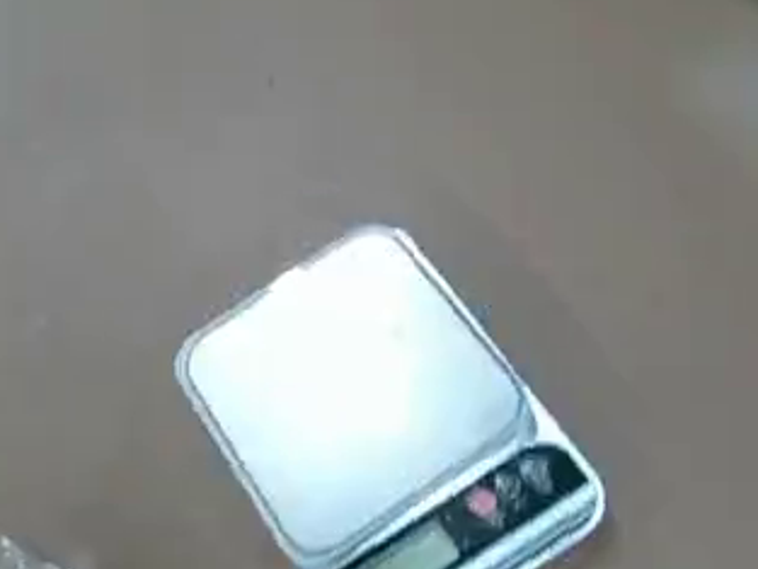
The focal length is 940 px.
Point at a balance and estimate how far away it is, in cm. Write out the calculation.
Location: (415, 480)
Edge pixels: (264, 517), (505, 358)
Size in the image = sqrt((505 - 264)^2 + (517 - 358)^2) = 289 px
Physical size ≈ 14.1 cm
Distance = focal length * physical size / size in the image = 940 * 14.1 / 289 = 45.9 cm
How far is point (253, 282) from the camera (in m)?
0.556
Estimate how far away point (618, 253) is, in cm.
51.5
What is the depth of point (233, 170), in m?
0.596
